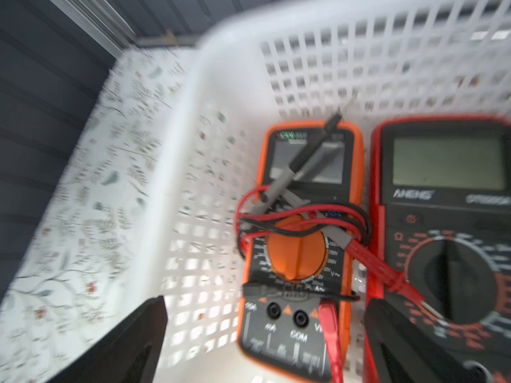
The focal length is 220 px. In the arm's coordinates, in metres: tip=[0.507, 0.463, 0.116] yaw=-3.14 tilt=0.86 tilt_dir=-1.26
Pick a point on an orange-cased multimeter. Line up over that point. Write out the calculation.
Orange-cased multimeter: at (305, 264)
Going straight down, the gripper lands at: (294, 298)
Gap right in the picture: about 0.008 m
Gap up in the picture: about 0.020 m
Picture right, in the arm's axes = (cos(yaw), sin(yaw)) = (cos(-3.14), sin(-3.14)) = (-1.000, -0.002)
Picture up, in the arm's axes = (-sin(yaw), cos(yaw)) = (0.002, -1.000)
Move = gap right * picture right + gap up * picture up = 0.008 * (-1.000, -0.002) + 0.020 * (0.002, -1.000) = (-0.008, -0.020) m
Target = tip + move = (0.507, 0.463) + (-0.008, -0.020) = (0.499, 0.443) m
Distance to move = sqrt((-0.008)^2 + (-0.020)^2) = 0.022 m
Lined up to begin with (within 0.02 m)? 0.022 >= 0.02, so no
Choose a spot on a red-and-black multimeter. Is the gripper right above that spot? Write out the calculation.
Red-and-black multimeter: at (452, 225)
Going straight down, the gripper lands at: (294, 298)
Gap right in the picture: about 0.099 m
Gap up in the picture: about 0.042 m
Picture right, in the arm's axes = (cos(yaw), sin(yaw)) = (cos(-3.14), sin(-3.14)) = (-1.000, -0.002)
Picture up, in the arm's axes = (-sin(yaw), cos(yaw)) = (0.002, -1.000)
Move = gap right * picture right + gap up * picture up = 0.099 * (-1.000, -0.002) + 0.042 * (0.002, -1.000) = (-0.099, -0.042) m
Target = tip + move = (0.507, 0.463) + (-0.099, -0.042) = (0.408, 0.421) m
Distance to move = sqrt((-0.099)^2 + (-0.042)^2) = 0.108 m
Lined up (within 0.02 m)? 0.108 >= 0.02, so no
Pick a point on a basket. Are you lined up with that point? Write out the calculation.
Basket: at (491, 57)
Going straight down, the gripper lands at: (294, 298)
Gap right in the picture: about 0.133 m
Gap up in the picture: about 0.136 m
Picture right, in the arm's axes = (cos(yaw), sin(yaw)) = (cos(-3.14), sin(-3.14)) = (-1.000, -0.002)
Picture up, in the arm's axes = (-sin(yaw), cos(yaw)) = (0.002, -1.000)
Move = gap right * picture right + gap up * picture up = 0.133 * (-1.000, -0.002) + 0.136 * (0.002, -1.000) = (-0.133, -0.136) m
Target = tip + move = (0.507, 0.463) + (-0.133, -0.136) = (0.374, 0.327) m
Distance to move = sqrt((-0.133)^2 + (-0.136)^2) = 0.190 m
Lined up (within 0.02 m)? 0.190 >= 0.02, so no
